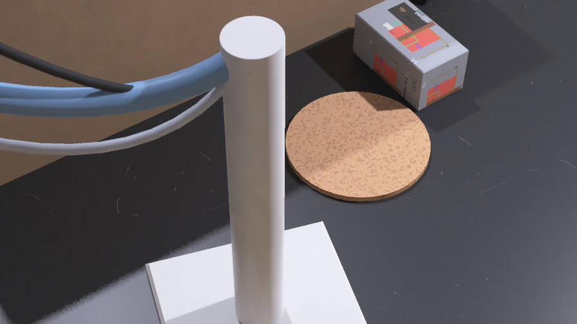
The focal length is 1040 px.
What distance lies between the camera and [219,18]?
673 millimetres

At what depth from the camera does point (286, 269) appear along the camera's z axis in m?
0.594

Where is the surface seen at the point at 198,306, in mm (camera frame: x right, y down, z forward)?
(-50, 80, 576)

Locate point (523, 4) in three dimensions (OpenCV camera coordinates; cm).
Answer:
(17.5, -11.8, 77.7)

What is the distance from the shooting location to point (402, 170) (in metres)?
0.659

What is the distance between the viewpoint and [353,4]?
74.5cm

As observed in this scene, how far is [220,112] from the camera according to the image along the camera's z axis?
27.52 inches

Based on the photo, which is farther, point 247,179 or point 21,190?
point 21,190

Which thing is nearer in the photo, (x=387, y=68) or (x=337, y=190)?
(x=337, y=190)

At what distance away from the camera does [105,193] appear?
0.650 m

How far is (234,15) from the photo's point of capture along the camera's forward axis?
68.0 centimetres

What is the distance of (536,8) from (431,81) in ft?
0.456

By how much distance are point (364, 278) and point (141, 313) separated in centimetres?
13.0

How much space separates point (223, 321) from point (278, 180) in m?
0.121

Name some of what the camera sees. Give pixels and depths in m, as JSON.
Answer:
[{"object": "box", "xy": [409, 52], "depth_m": 0.687}, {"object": "coaster", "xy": [357, 146], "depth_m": 0.673}]

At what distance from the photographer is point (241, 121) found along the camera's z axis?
1.468 feet

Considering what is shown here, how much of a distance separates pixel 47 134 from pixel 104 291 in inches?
4.44

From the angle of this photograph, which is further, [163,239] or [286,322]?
[163,239]
